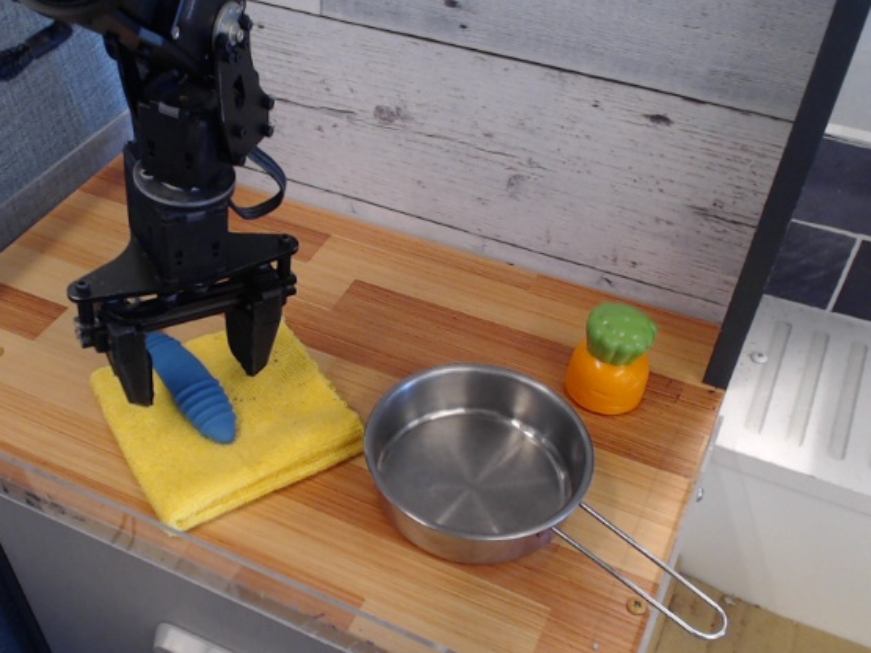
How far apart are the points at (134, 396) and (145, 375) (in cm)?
1.2
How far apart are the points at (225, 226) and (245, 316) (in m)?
0.060
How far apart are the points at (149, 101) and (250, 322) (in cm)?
12.0
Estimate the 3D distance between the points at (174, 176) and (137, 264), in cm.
5.4
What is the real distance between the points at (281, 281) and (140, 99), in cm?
11.4
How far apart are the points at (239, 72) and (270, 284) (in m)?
0.109
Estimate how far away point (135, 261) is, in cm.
40.6
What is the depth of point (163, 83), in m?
0.358
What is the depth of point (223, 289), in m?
0.427
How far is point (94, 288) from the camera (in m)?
0.391
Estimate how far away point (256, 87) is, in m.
0.361
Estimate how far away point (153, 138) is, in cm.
35.9
